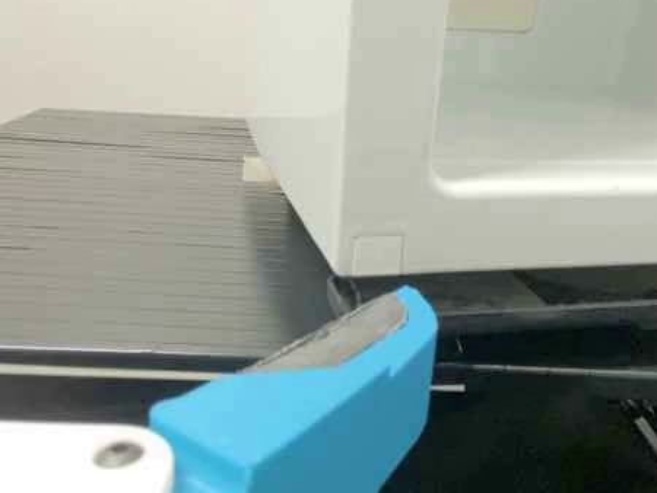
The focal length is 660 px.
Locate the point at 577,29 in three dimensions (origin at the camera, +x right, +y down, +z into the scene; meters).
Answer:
(0.179, -0.156, 0.471)

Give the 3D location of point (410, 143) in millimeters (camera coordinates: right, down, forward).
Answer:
(29, -37, 233)

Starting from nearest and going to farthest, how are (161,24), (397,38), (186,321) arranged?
(397,38) < (186,321) < (161,24)

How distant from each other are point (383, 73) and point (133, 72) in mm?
730

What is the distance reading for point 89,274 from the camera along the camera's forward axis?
35.3cm

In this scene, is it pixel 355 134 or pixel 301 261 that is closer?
pixel 355 134

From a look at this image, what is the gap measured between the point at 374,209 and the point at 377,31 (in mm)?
63

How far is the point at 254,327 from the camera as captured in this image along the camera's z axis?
30.1cm

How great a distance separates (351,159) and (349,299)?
5.6 centimetres

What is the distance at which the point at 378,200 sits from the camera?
0.24 meters

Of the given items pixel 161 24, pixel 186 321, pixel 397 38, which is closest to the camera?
pixel 397 38

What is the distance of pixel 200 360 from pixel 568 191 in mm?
162

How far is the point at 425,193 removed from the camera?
24.1 centimetres

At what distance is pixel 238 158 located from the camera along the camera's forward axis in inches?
24.32

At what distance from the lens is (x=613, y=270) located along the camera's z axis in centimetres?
27.4

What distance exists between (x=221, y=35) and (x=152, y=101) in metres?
0.13

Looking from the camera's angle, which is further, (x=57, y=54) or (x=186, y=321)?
(x=57, y=54)

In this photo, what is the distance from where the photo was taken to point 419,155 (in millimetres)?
235

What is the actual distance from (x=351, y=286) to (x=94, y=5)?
735 millimetres

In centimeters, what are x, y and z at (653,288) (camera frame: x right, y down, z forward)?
(13.6, 1.7, 27.9)

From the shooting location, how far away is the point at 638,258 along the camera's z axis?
0.877 feet

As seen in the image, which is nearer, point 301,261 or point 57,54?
point 301,261

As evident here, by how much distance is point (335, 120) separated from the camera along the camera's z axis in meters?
0.24
